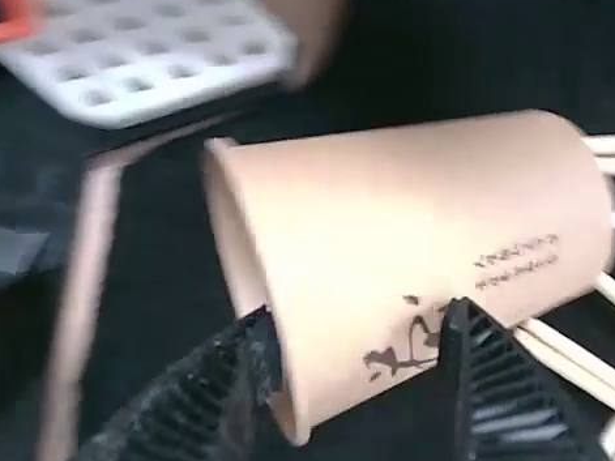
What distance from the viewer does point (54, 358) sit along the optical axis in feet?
0.587

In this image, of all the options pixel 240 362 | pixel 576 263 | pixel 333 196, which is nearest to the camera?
pixel 240 362

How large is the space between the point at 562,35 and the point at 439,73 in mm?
44

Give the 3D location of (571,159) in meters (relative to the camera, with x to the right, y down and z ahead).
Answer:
(0.074, -0.020, 0.165)

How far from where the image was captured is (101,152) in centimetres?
18.0

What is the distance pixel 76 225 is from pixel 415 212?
4.00 inches

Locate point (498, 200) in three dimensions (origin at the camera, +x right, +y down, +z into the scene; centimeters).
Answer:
(4.9, -0.8, 15.3)

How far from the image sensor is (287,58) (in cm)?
18.0

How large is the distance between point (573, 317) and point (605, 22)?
0.323 feet

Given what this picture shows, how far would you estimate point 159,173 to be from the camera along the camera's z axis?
184 millimetres

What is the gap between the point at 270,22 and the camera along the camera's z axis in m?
0.180

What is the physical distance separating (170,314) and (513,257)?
10.4cm

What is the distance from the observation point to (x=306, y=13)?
179 mm

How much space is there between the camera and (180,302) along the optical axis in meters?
0.187

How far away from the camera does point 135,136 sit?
0.594 ft

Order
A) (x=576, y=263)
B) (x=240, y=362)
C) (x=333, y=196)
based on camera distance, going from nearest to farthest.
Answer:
(x=240, y=362)
(x=333, y=196)
(x=576, y=263)

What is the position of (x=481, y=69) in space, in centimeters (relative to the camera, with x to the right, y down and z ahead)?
(5.6, -5.1, 19.0)

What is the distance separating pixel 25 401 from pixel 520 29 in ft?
0.629

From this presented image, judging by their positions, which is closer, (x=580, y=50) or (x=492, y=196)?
(x=492, y=196)

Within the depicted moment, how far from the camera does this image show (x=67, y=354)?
180mm

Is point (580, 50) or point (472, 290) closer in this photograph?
point (472, 290)

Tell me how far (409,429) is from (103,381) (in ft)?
0.325
